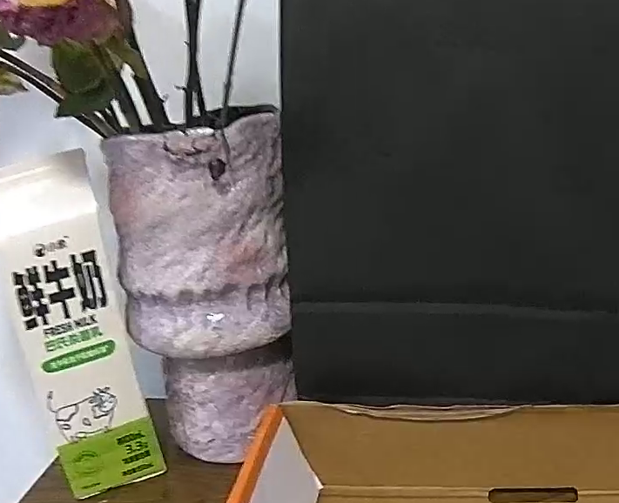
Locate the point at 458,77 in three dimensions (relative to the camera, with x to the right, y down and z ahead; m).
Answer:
(0.077, -0.097, 0.341)

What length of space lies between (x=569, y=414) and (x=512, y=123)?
0.577 feet

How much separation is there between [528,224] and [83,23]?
0.26m

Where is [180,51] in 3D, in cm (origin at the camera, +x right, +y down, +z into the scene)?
(-10.3, -15.9, 49.1)

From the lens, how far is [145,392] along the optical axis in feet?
1.66

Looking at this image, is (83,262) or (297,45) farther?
(83,262)

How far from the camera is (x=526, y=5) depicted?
319mm

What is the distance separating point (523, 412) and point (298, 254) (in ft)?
0.54

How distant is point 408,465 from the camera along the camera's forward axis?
390mm

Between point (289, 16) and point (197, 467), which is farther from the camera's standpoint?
point (197, 467)

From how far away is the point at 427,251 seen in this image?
1.220ft

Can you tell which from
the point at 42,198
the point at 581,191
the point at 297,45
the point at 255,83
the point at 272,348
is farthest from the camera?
the point at 255,83

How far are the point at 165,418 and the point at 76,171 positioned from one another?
0.23m

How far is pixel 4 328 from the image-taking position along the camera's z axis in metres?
0.62

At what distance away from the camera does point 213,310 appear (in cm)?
40.7

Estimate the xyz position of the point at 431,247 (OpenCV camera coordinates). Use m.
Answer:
(0.070, -0.003, 0.370)

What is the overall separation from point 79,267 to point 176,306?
6.8cm

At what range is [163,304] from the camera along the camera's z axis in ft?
1.34

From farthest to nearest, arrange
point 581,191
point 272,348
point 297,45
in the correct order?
point 272,348
point 297,45
point 581,191

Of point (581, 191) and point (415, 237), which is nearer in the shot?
point (581, 191)

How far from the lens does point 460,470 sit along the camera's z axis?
0.38 m

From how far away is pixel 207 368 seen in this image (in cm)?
43.5

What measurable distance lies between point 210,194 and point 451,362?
0.18 meters
